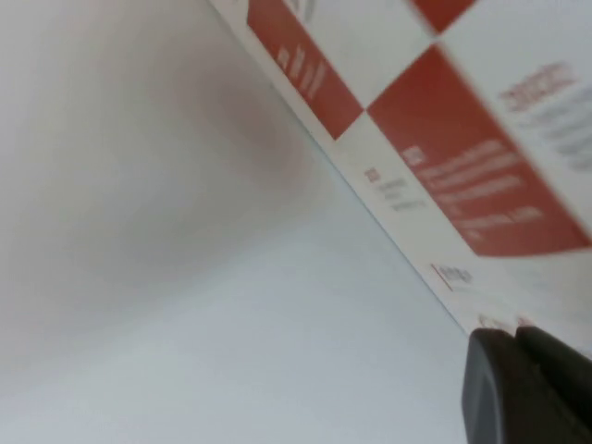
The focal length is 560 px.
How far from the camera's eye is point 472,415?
0.108 meters

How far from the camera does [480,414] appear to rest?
101 millimetres

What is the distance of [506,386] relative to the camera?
0.283 ft

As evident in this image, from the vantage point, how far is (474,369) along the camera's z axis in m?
0.108

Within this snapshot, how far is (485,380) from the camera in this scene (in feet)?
0.321

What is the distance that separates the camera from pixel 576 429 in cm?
7.5

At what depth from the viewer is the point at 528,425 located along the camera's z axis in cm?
7.6

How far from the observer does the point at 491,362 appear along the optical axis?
0.095 m

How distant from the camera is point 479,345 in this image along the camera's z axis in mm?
105
